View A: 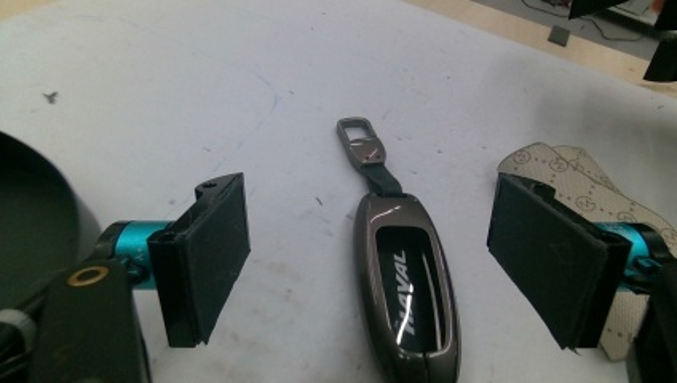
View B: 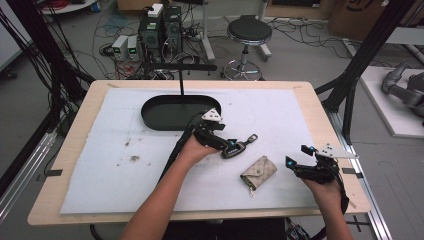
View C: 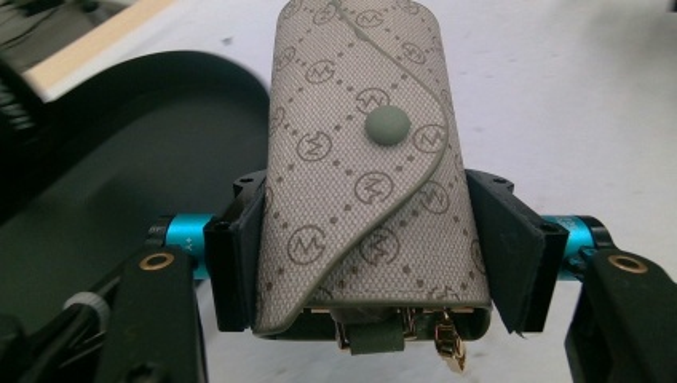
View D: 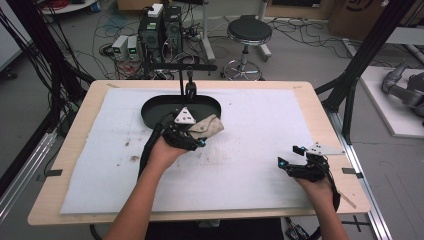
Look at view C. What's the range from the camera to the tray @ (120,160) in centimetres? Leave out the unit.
22.9
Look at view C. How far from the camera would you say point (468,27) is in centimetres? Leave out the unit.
30.3
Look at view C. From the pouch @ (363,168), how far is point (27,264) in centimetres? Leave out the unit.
21.7
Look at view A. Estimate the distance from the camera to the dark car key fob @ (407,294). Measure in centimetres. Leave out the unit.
13.8
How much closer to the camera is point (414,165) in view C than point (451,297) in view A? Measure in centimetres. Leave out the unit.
6.4
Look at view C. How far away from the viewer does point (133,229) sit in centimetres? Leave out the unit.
20.1
